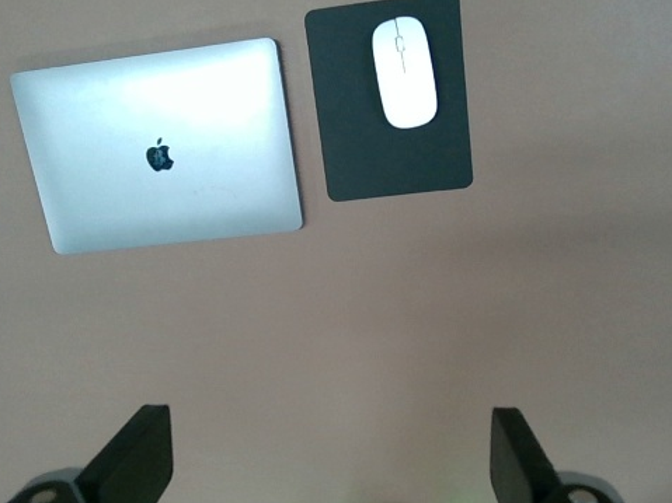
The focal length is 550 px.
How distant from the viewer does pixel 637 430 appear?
2.184 feet

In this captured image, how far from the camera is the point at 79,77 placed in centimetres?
61.0

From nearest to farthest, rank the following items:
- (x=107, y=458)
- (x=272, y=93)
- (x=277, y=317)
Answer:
(x=107, y=458) < (x=272, y=93) < (x=277, y=317)

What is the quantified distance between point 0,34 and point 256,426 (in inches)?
21.65

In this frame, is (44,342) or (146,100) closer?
(146,100)

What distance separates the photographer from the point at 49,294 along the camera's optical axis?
0.69m

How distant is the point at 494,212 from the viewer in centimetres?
60.8

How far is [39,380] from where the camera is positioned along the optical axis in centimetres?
72.9

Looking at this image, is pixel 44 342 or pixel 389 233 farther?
pixel 44 342

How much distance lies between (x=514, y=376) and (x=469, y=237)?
18.6cm

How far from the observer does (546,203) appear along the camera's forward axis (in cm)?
59.9

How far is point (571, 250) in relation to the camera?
2.006 ft

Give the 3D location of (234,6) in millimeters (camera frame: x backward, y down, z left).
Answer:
(-576, -263, 108)

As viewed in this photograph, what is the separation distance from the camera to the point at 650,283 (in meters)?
0.61

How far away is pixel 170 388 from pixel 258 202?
276 mm

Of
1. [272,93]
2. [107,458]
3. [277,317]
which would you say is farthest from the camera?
[277,317]

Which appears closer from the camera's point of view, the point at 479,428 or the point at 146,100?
the point at 146,100

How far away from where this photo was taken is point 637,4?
0.53 meters

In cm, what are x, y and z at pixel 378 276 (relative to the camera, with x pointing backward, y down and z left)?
(-64.4, 2.9, -5.0)

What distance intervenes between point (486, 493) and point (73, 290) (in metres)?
0.59

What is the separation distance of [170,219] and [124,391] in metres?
0.24

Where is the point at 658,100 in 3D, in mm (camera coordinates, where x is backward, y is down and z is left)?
(-557, -163, -347)

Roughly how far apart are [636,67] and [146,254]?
59.1 cm
